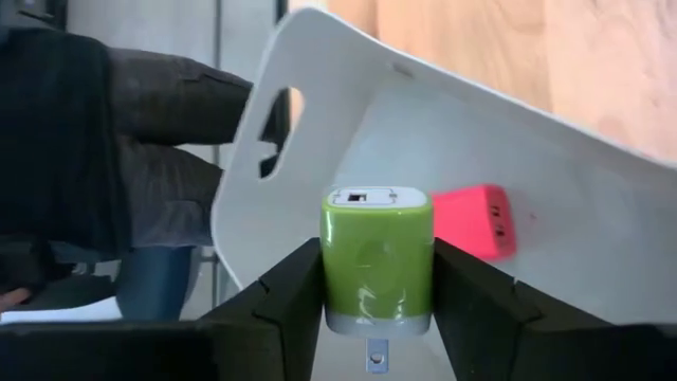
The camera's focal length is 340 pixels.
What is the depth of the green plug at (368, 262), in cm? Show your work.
Actual size ≈ 2.7 cm
Endpoints: (323, 262), (432, 262)
Size in the image = 432 - 323 = 109 px
Depth = focal length · actual size / size in the image = 340 · 2.7 / 109 = 8.4 cm
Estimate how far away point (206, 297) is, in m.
1.76
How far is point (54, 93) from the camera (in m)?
0.46
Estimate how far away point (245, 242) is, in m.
0.20
